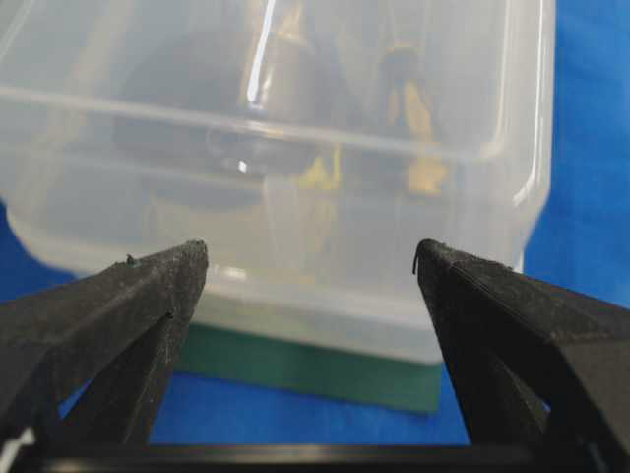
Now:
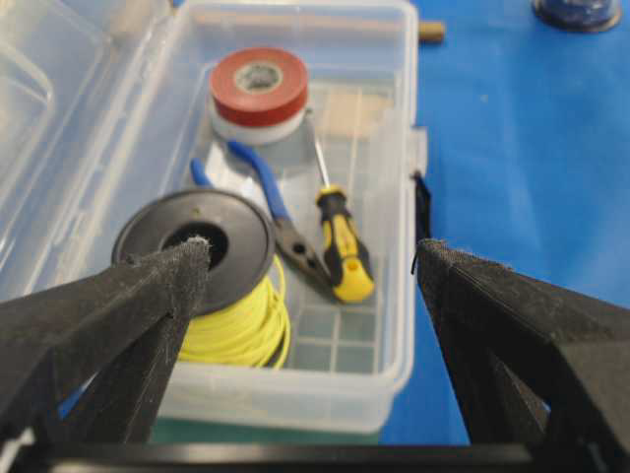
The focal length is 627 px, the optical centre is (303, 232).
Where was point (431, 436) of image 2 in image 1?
hidden
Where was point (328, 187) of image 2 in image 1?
[398, 46]
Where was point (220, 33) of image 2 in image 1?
out of view
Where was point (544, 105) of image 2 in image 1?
out of view
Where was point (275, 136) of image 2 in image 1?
out of view
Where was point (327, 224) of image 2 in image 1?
[395, 93]
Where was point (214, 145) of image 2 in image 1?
out of view
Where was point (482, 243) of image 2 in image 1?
[587, 133]
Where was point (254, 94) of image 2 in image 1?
out of view
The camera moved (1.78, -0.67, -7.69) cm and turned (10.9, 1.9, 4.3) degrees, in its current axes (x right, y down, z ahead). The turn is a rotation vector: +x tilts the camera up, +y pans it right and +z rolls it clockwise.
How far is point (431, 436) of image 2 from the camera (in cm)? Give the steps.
In image 1: hidden, so can't triangulate
Depth by eye ≈ 33.7 cm
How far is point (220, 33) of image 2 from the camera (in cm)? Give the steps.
In image 1: out of view, so can't triangulate
Depth by eye ≈ 52.4 cm
